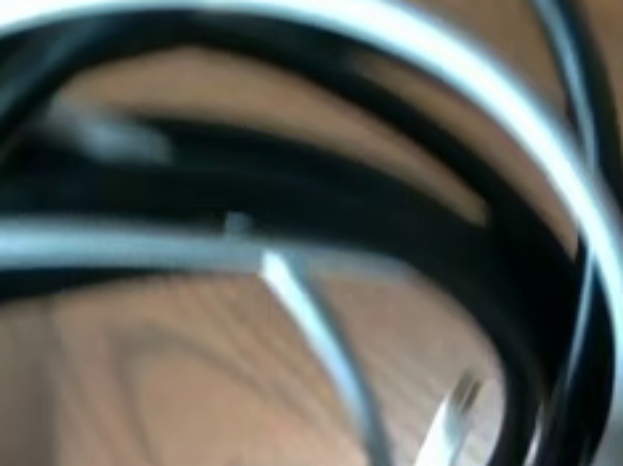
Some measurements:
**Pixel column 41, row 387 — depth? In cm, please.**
45.5 centimeters

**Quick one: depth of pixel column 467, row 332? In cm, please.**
29.6 centimeters

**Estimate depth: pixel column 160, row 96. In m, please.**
0.423 meters

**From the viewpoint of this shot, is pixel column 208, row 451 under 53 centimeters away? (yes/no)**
yes

